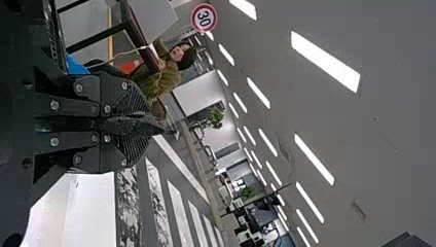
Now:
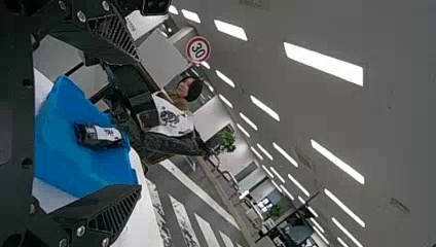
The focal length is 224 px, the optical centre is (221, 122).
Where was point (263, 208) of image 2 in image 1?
[236, 187]
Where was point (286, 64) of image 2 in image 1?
[288, 54]
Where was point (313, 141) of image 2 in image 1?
[296, 136]
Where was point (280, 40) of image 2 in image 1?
[288, 28]
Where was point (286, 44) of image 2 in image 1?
[293, 34]
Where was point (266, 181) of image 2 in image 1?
[245, 163]
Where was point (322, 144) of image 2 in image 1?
[304, 141]
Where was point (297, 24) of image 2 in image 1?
[309, 15]
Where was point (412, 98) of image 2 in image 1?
[398, 115]
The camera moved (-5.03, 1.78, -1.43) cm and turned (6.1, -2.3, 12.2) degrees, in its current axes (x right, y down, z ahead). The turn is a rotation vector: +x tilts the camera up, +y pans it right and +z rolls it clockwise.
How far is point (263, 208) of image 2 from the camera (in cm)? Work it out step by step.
In image 1: (236, 187)
Lens distortion: small
With the camera's turn undone = (236, 187) rotated by (-6.1, 2.3, -12.2) degrees = (262, 208)
Shift in x = 262 - 263 = -1 px, too small to triangulate
Estimated depth: about 835.2 cm
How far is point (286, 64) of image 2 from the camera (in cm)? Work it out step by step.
In image 1: (288, 54)
Lens distortion: small
With the camera's turn undone = (288, 54) rotated by (-6.1, 2.3, -12.2) degrees = (283, 65)
Shift in x = 283 - 286 = -3 px, too small to triangulate
Estimated depth: about 372.9 cm
